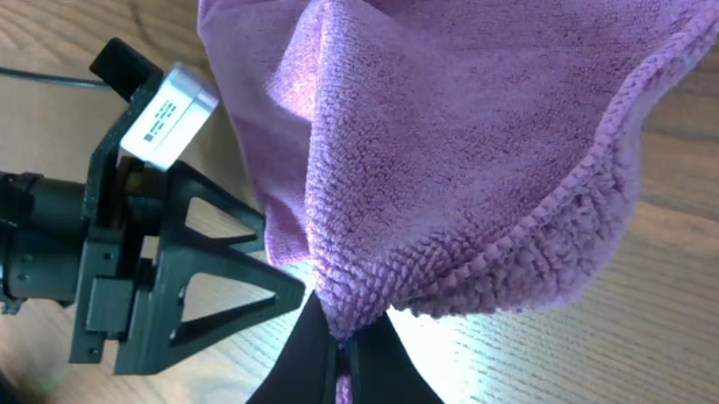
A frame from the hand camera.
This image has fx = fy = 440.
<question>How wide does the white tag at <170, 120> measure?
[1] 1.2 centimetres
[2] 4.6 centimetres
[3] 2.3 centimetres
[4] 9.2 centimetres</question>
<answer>[3] 2.3 centimetres</answer>
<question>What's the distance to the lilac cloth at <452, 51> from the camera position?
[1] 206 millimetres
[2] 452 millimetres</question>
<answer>[1] 206 millimetres</answer>
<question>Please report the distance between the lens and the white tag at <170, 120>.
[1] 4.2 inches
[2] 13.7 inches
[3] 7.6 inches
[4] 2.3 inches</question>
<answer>[3] 7.6 inches</answer>
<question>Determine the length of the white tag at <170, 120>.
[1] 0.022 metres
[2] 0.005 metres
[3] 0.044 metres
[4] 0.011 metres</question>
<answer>[3] 0.044 metres</answer>
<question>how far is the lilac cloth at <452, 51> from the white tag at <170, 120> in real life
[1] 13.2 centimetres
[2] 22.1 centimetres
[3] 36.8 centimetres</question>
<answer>[1] 13.2 centimetres</answer>
